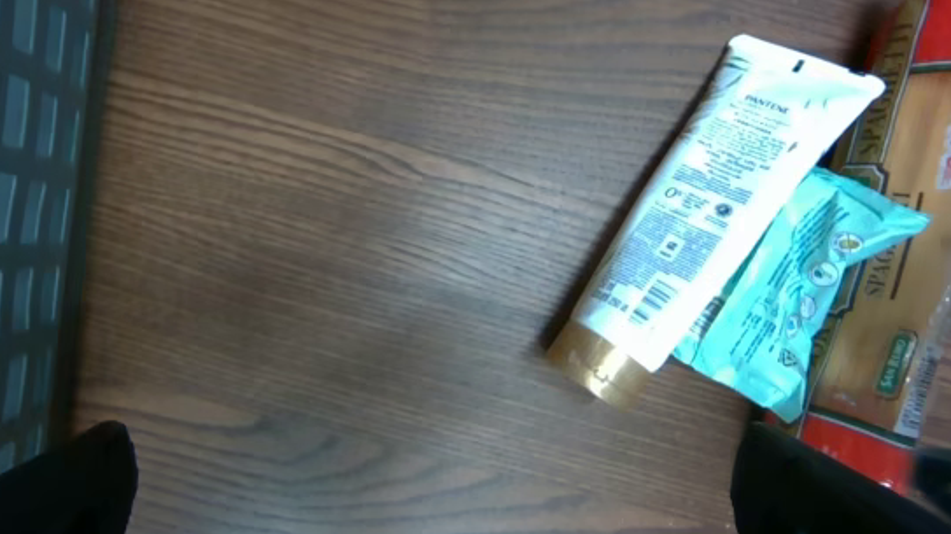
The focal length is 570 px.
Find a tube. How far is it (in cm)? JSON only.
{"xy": [785, 100], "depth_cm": 28.8}
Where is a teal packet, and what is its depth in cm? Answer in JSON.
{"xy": [839, 223], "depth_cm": 27.8}
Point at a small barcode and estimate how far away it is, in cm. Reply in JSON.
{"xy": [661, 293], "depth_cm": 27.2}
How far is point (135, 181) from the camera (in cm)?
30.6
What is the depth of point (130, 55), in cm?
30.6
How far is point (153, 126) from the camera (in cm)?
30.7
